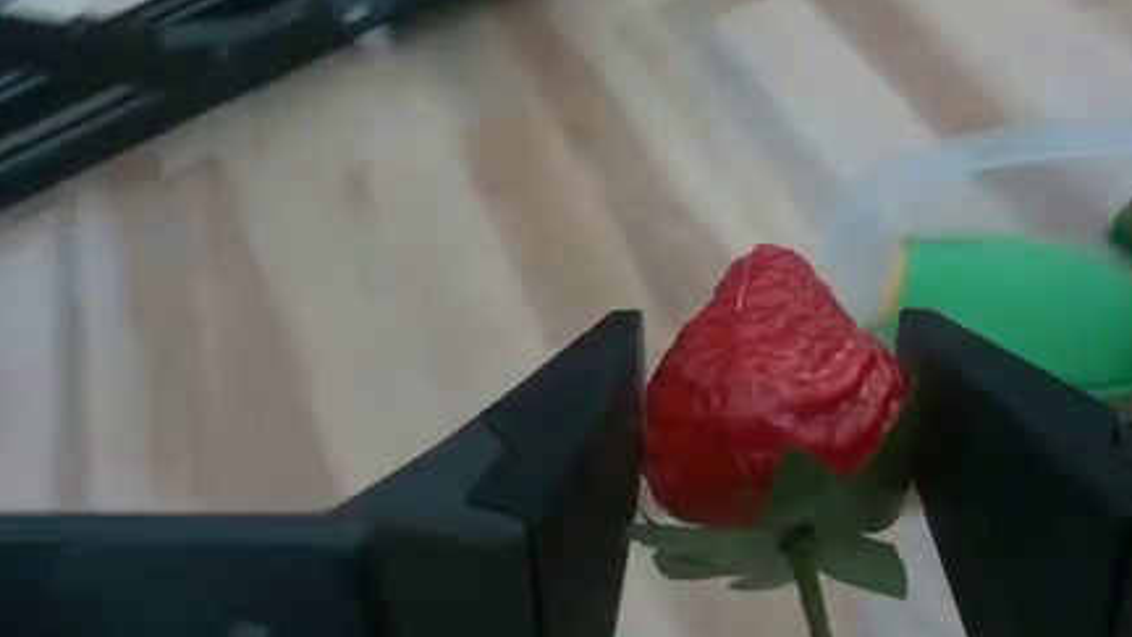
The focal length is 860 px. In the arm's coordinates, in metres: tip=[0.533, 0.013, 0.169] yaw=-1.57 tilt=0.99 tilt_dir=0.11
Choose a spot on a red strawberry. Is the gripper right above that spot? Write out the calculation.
Red strawberry: at (769, 386)
Going straight down, the gripper lands at: (775, 342)
Offset right in the picture ≈ 0.000 m
Offset up in the picture ≈ -0.013 m
Picture right, in the arm's axes = (cos(yaw), sin(yaw)) = (cos(-1.57), sin(-1.57)) = (0.001, -1.000)
Picture up, in the arm's axes = (-sin(yaw), cos(yaw)) = (1.000, 0.001)
Move = offset right · picture right + offset up · picture up = 0.000 · (0.001, -1.000) + (-0.013) · (1.000, 0.001) = (-0.013, 0.000) m
Goal = tip + move = (0.533, 0.013) + (-0.013, 0.000) = (0.520, 0.013) m
Length of the move = √((-0.013)² + 0.000²) = 0.013 m
Lined up (within 0.02 m)? 0.013 < 0.02, so yes
